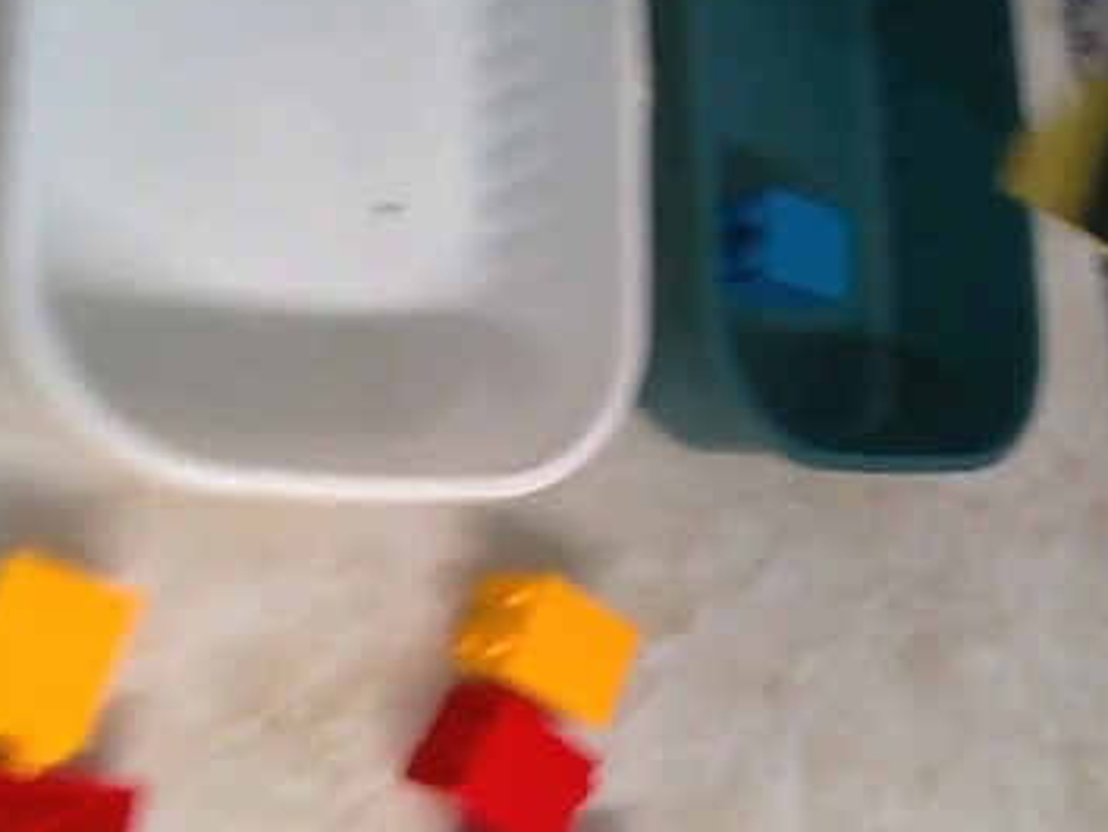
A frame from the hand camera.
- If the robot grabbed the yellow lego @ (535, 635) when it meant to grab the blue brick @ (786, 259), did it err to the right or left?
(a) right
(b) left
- b
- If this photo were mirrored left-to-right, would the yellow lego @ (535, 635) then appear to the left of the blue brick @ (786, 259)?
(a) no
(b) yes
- a
